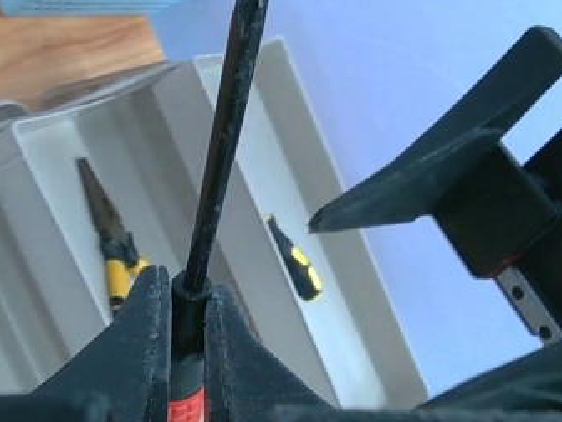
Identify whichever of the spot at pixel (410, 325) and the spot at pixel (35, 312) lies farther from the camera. the spot at pixel (410, 325)
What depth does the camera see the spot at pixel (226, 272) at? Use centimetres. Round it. Looks like 51 cm.
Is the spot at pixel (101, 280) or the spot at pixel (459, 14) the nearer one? The spot at pixel (101, 280) is closer.
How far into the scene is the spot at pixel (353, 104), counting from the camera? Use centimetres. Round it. The camera is 85 cm from the spot at pixel (353, 104).
